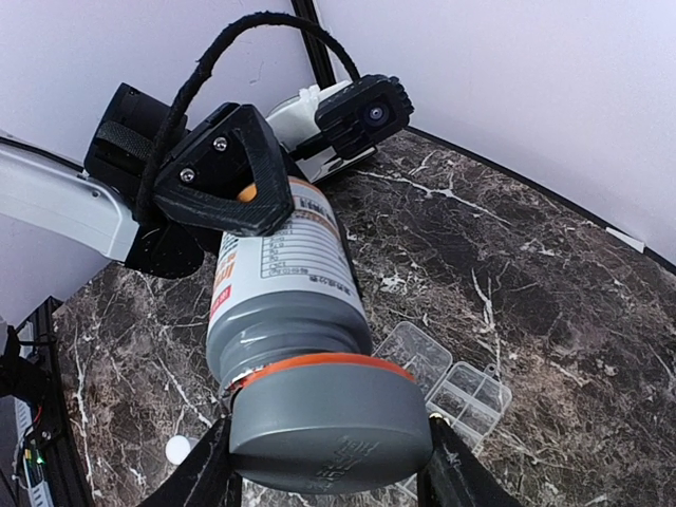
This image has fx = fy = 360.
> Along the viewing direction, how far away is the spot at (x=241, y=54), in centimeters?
Somewhere near 59.4 centimeters.
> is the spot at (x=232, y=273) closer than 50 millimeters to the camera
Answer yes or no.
no
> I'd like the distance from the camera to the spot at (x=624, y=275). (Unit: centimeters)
Maybe 32.7 centimeters.
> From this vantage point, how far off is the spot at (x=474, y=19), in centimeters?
Its depth is about 37.4 centimeters.
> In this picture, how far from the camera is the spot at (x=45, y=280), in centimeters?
About 55.6 centimeters from the camera.
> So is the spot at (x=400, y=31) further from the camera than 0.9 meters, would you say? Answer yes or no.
no
